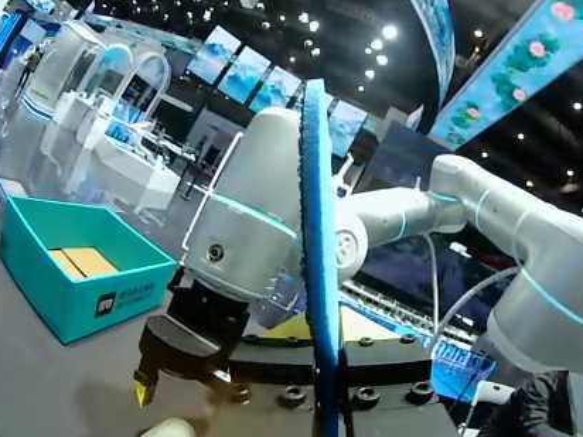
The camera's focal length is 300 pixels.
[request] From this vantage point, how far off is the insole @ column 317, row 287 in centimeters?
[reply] 8 cm
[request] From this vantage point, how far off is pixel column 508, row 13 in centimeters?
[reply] 273 cm
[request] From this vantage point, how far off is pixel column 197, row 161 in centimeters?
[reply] 620 cm
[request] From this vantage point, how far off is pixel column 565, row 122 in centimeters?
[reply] 331 cm
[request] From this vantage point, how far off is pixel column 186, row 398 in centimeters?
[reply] 47 cm
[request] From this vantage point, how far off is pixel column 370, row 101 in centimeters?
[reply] 621 cm
